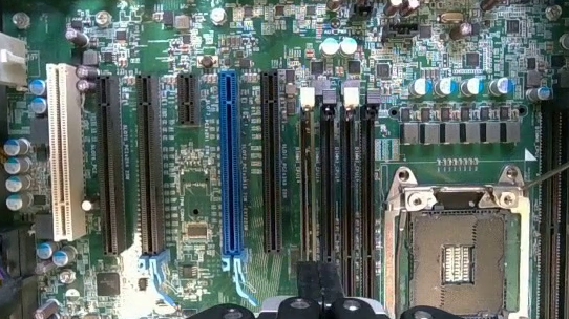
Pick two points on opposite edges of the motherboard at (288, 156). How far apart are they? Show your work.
Real size ≈ 27.2 cm
Opposite edges: (10, 172), (540, 143)
Size in pixels = √((540 − 10)² + (172 − 143)²) = 531 px
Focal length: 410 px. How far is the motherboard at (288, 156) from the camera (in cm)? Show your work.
Distance = focal length × real size ÷ size in pixels = 410 × 27.2 ÷ 531 = 21.0 cm
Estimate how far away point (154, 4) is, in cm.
21.1
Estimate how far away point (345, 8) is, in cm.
21.0
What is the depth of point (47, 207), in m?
0.21
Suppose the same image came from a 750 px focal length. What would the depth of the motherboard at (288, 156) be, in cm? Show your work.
Distance = focal length × real size ÷ size in pixels = 750 × 27.2 ÷ 531 = 38.4 cm
